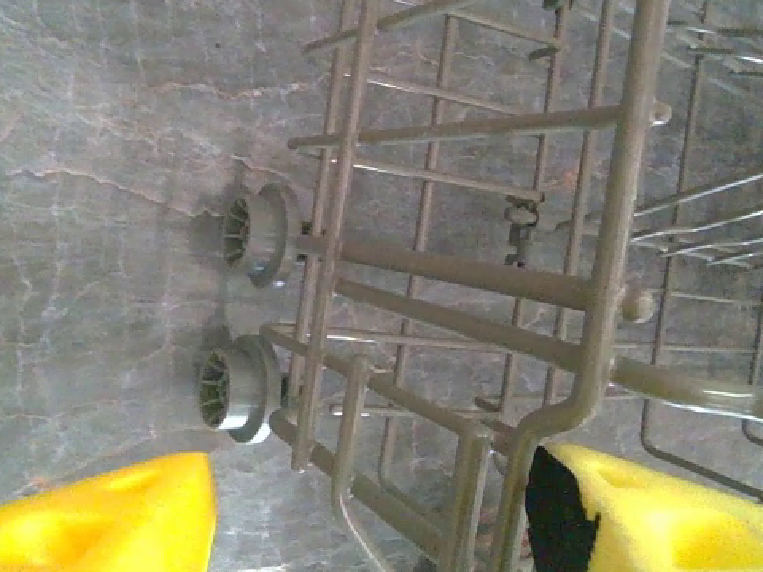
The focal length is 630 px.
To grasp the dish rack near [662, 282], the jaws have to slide right.
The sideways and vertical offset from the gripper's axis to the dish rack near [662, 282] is 18 centimetres right and 11 centimetres down.
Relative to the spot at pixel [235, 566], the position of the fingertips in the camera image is higher.
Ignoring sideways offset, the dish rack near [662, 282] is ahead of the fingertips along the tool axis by 27 centimetres.
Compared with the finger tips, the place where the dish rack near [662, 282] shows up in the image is higher.
